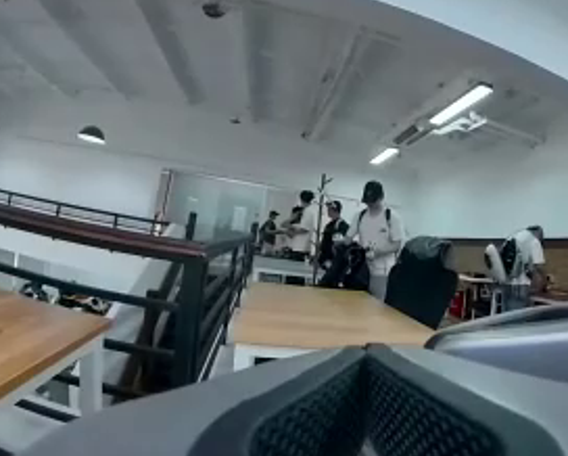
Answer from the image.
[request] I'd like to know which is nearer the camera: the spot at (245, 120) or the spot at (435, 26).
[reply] spot at (435, 26)
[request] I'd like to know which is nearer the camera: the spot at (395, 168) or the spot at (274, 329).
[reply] spot at (274, 329)
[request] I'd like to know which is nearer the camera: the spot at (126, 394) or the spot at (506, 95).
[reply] spot at (126, 394)
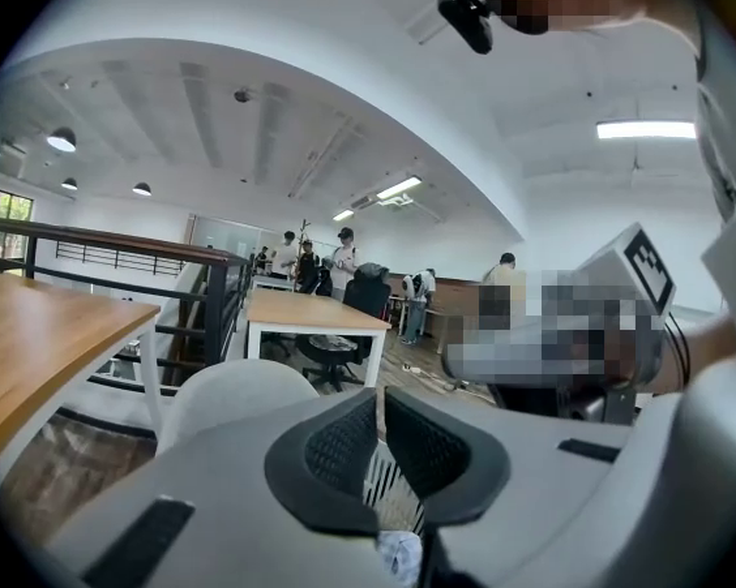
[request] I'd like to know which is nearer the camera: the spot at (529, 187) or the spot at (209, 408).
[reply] spot at (209, 408)
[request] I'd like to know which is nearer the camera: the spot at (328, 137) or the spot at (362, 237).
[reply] spot at (328, 137)
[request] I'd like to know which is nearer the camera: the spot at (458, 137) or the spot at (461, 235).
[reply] spot at (458, 137)
